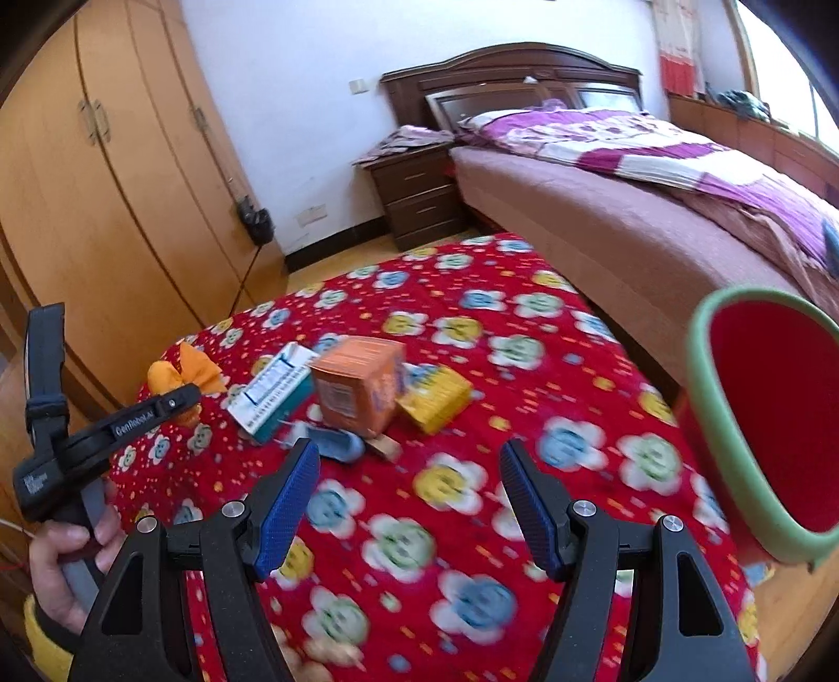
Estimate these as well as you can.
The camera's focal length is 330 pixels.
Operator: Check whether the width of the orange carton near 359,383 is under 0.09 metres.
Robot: Yep
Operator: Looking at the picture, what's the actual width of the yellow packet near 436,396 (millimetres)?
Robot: 43 millimetres
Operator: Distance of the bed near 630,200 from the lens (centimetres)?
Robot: 61.7 centimetres
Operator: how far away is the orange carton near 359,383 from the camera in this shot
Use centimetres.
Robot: 18.0 centimetres
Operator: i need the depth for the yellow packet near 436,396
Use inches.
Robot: 7.9 inches
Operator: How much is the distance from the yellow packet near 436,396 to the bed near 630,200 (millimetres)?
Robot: 807 millimetres
